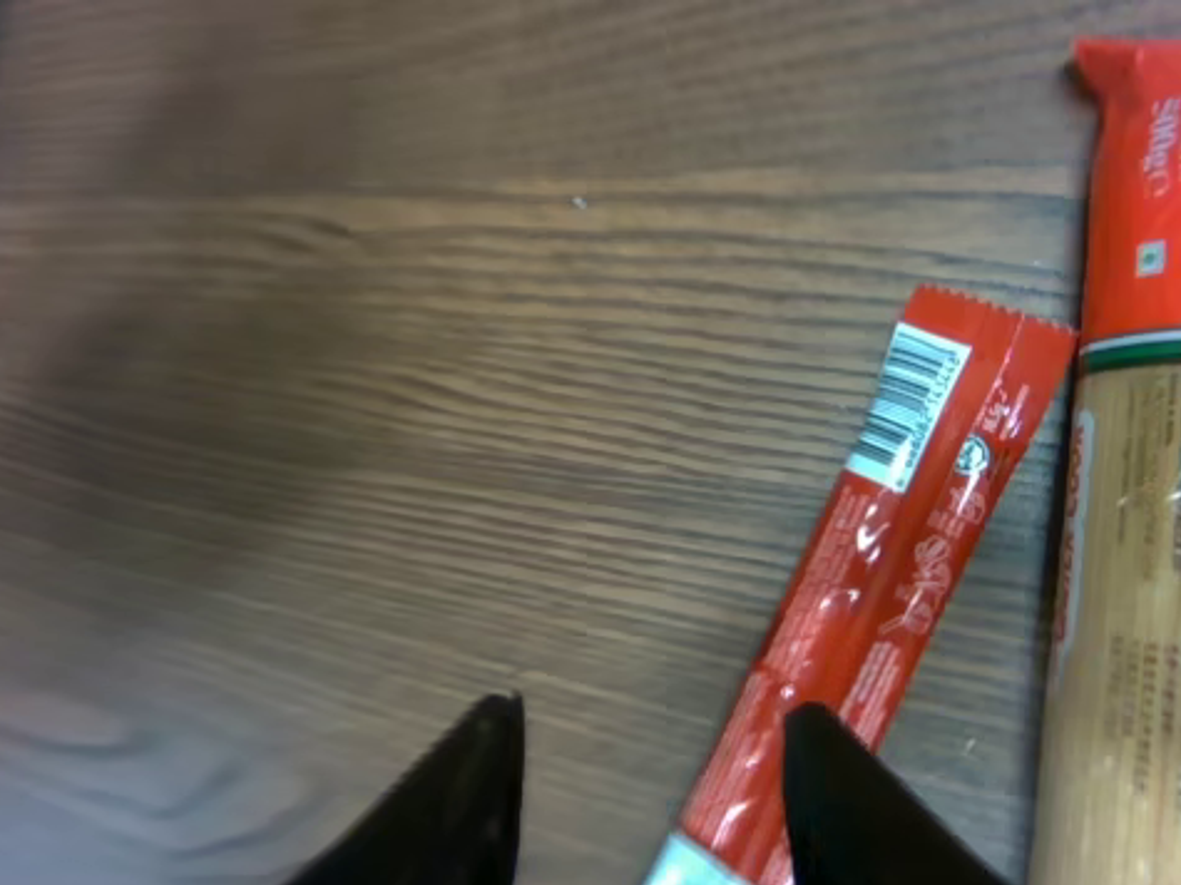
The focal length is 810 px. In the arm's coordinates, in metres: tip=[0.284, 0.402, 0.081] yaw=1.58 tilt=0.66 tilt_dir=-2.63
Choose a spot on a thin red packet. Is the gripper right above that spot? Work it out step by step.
Thin red packet: at (978, 359)
Spot straight below the gripper: (789, 664)
Error right in the image ≈ 0.039 m
Error up in the image ≈ 0.061 m
Image right, in the arm's axes = (cos(yaw), sin(yaw)) = (cos(1.58), sin(1.58)) = (-0.009, 1.000)
Image up, in the arm's axes = (-sin(yaw), cos(yaw)) = (-1.000, -0.009)
Move = error right × image right + error up × image up = 0.039 × (-0.009, 1.000) + 0.061 × (-1.000, -0.009) = (-0.061, 0.038) m
Target = tip + move = (0.284, 0.402) + (-0.061, 0.038) = (0.223, 0.440) m
Length of the move = √((-0.061)² + 0.038²) = 0.072 m
Lined up (within 0.02 m)? 0.072 ≥ 0.02, so no
